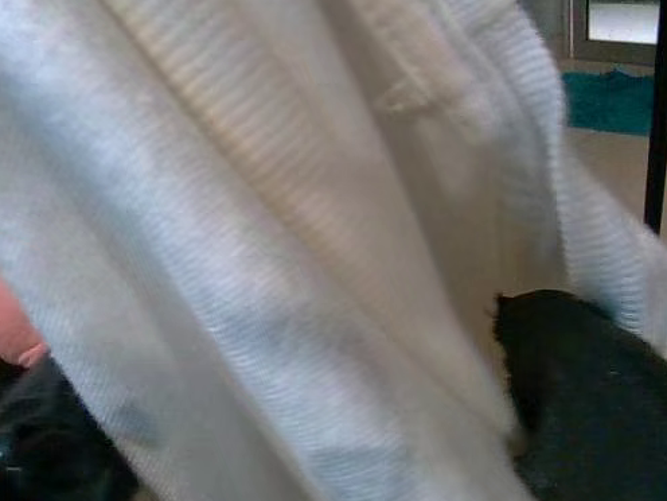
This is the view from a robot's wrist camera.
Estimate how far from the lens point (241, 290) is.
around 6.1 centimeters
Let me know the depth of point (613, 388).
around 7.2 centimeters
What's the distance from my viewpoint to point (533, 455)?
around 7.2 centimeters
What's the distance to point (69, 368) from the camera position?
around 6.6 centimeters
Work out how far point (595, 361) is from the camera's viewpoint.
around 7.5 centimeters
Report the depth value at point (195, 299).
around 6.3 centimeters
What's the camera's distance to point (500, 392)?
around 7.9 centimeters
